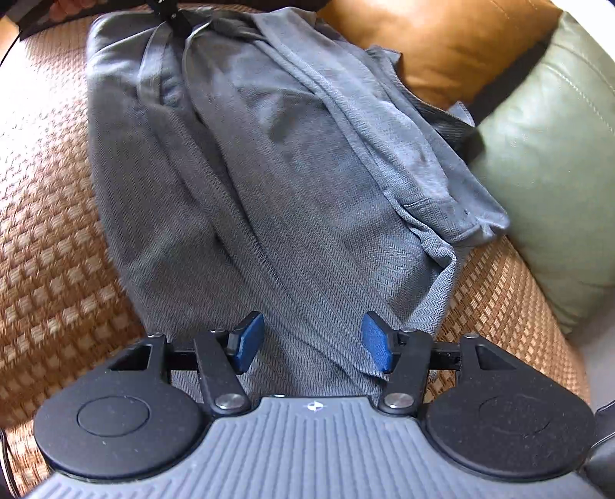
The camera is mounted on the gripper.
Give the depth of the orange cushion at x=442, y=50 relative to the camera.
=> I'd estimate 31.1 cm.
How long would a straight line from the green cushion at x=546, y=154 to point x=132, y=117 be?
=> It's about 47.1 cm.
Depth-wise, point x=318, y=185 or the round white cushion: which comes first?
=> I don't see the round white cushion anywhere in the frame.
